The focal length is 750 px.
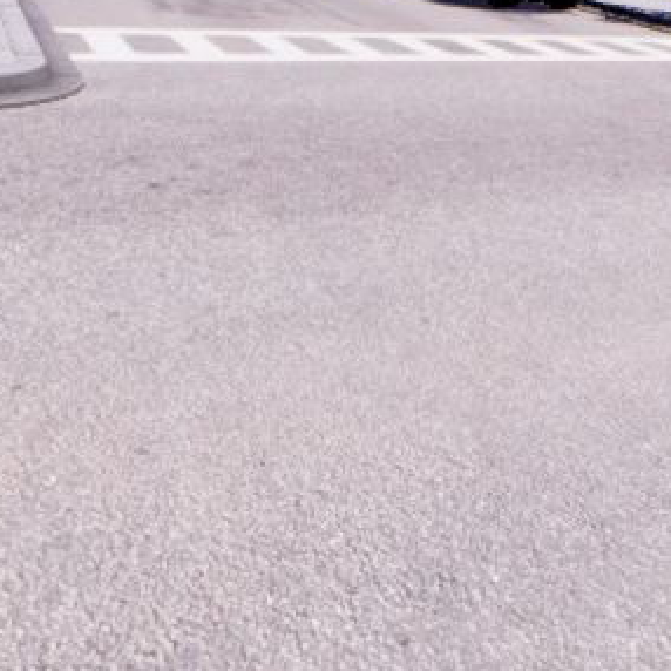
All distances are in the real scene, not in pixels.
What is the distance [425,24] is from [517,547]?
56.1 feet

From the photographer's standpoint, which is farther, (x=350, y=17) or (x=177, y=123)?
(x=350, y=17)

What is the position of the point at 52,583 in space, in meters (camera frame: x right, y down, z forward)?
(-1.15, 1.04, 3.25)

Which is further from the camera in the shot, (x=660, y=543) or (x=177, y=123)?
(x=177, y=123)

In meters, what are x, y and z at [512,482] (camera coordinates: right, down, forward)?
(0.92, 0.76, 3.74)

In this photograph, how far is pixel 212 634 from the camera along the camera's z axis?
296cm

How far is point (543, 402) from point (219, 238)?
131 inches

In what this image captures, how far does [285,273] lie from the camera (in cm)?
605

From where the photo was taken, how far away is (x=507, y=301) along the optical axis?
5651 mm

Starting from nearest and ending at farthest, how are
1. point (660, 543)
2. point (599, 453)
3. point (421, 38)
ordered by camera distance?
point (660, 543) < point (599, 453) < point (421, 38)

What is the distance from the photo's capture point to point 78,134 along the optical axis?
362 inches

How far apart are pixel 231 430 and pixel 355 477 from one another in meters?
0.78

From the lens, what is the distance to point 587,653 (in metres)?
2.76

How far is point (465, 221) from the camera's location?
7.15 metres

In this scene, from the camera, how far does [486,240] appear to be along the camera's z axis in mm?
6738

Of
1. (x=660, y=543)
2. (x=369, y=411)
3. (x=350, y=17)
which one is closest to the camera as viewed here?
(x=660, y=543)

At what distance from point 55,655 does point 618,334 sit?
4.02 m

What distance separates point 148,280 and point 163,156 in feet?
10.2

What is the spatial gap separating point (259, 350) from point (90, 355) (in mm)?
989

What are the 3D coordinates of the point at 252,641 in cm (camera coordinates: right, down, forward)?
(-32, 121, 291)

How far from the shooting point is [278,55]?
551 inches

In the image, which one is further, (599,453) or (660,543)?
(599,453)

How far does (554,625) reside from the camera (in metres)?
2.89
